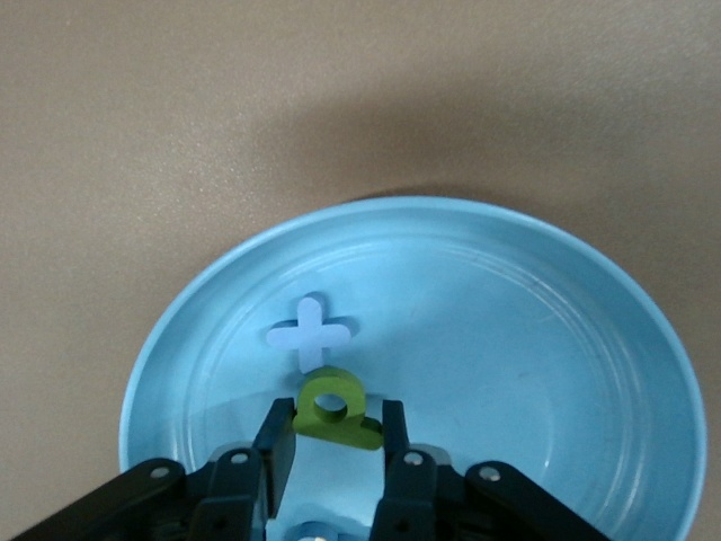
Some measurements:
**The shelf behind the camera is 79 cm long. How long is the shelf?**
The shelf is 79 cm long.

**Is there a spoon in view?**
No, there isn't.

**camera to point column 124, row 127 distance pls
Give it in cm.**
approximately 14.8 centimeters

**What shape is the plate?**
Round.

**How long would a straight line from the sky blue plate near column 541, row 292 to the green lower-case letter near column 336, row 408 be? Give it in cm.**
approximately 8.3 centimeters

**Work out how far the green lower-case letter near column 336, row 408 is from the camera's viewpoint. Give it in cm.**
approximately 15.7 centimeters

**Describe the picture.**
Black gripper fingers reach over a light blue plate holding a green letter-like piece and a pale blue plus-shaped piece, on a brownish surface.

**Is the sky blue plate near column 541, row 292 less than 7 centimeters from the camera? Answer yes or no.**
no

